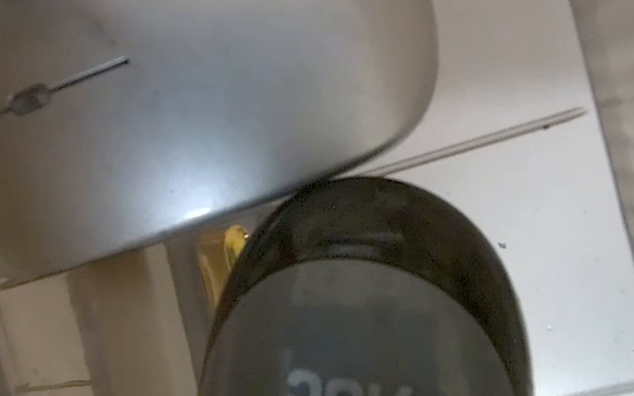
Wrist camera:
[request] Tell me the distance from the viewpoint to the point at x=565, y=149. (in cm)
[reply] ~24.5 cm
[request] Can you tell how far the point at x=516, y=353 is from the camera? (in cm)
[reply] ~9.7 cm
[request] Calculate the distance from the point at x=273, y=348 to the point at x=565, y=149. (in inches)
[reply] ~7.9 in
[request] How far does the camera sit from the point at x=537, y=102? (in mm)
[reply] ~246 mm
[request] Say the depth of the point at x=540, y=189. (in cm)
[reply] ~25.0 cm
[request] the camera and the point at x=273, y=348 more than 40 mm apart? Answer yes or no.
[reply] yes
